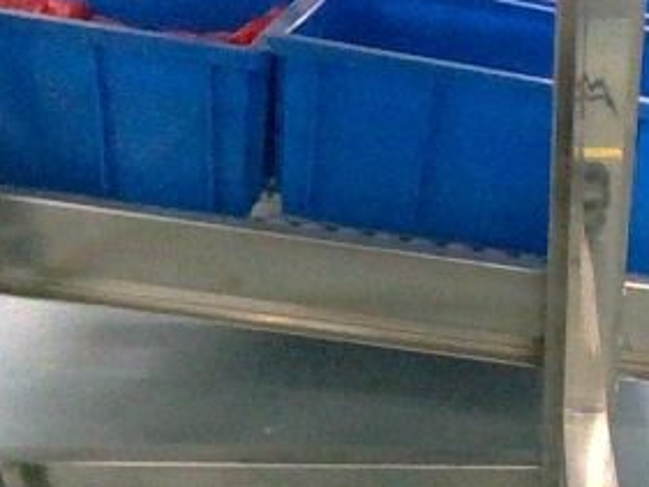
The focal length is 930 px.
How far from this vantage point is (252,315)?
2.982 feet

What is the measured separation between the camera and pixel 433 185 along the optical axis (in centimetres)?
88.8

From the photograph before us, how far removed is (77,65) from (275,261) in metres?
0.241

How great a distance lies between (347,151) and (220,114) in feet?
0.385

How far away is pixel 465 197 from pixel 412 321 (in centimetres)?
13.0

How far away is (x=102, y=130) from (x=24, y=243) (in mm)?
128

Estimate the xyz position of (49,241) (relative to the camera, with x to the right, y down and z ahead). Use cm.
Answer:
(-24.8, 0.1, 91.5)

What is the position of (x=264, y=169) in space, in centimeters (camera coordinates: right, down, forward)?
(-5.5, -6.9, 93.4)

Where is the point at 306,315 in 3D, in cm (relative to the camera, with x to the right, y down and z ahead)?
(-1.6, 6.9, 89.7)

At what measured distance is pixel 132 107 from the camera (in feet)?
2.942

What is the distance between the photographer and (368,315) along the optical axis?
0.884 metres

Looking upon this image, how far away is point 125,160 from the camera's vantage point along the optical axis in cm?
92.4

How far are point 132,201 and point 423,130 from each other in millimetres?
289

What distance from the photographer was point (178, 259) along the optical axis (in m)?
0.897

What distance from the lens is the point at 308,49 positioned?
2.777 ft

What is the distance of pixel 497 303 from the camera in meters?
0.852

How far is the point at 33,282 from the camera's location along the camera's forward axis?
94.5 centimetres
